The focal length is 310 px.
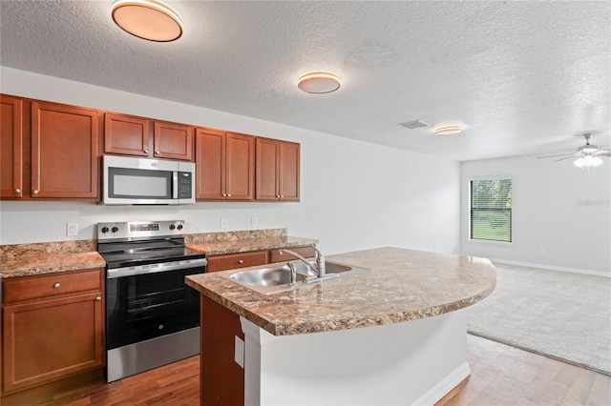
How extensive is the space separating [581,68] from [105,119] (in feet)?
12.8

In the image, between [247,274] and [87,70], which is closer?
[247,274]

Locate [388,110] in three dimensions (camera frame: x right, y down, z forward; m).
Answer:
(0.94, -1.06, 3.48)

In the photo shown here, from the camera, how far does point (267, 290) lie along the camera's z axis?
1.51m

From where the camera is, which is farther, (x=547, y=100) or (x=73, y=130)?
(x=547, y=100)

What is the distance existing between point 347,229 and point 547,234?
4495mm

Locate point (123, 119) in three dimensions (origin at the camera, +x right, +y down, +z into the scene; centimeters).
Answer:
(-163, -75, 274)

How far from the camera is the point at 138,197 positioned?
2.81m

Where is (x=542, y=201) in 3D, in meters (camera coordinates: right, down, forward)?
(4.94, -0.03, 6.36)

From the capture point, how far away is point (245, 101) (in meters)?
3.22

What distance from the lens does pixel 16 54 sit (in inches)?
87.2

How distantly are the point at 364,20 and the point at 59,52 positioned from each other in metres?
2.14

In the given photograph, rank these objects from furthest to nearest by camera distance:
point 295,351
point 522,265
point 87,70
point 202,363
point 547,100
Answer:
point 522,265, point 547,100, point 87,70, point 202,363, point 295,351

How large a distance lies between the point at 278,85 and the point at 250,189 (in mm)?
1265

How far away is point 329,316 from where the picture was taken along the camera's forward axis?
1.16m

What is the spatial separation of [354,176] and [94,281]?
385 centimetres

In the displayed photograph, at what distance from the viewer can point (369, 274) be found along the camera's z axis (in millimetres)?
1854

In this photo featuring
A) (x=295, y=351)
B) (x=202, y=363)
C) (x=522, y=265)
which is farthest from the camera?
(x=522, y=265)

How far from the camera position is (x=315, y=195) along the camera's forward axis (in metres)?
4.56

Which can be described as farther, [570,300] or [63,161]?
[570,300]

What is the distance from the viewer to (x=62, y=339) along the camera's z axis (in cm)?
222

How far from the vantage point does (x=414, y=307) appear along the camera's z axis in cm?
127

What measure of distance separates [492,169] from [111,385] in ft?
25.7
